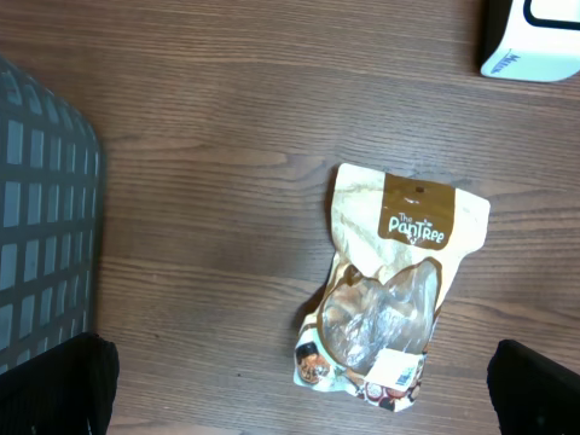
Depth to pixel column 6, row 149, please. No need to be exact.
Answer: 9 inches
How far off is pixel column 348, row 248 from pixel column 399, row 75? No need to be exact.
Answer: 7 inches
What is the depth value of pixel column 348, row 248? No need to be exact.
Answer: 15 inches
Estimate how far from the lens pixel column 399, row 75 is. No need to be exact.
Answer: 15 inches
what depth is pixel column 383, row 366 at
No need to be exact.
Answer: 14 inches
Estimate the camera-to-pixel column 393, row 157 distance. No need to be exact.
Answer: 15 inches
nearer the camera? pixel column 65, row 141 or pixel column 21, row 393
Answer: pixel column 21, row 393
